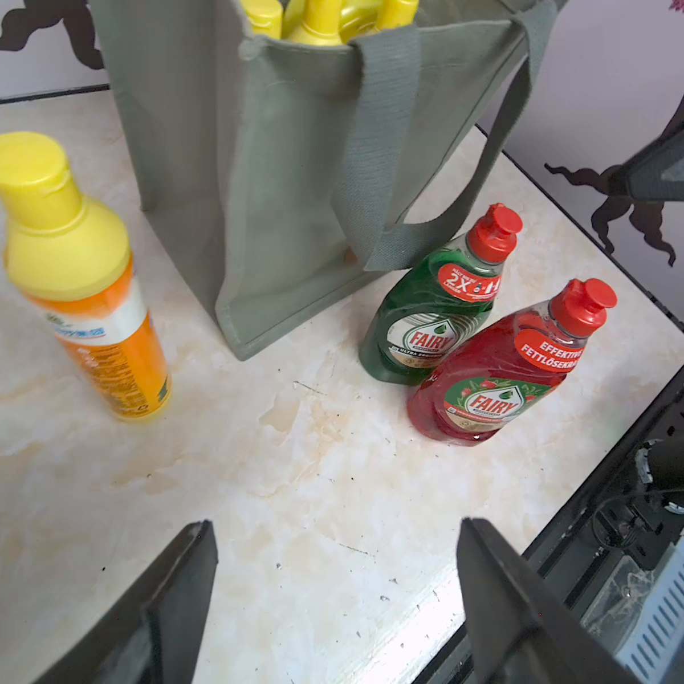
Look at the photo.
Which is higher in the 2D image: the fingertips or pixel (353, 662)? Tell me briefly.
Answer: The fingertips are higher in the 2D image.
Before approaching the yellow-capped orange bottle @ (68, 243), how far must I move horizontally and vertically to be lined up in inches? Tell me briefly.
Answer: Just 4.4 inches left and 1.8 inches up.
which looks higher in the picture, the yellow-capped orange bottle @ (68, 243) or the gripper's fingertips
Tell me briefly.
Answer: The yellow-capped orange bottle @ (68, 243) is higher in the picture.
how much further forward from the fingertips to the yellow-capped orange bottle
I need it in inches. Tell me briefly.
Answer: 3.9 inches.
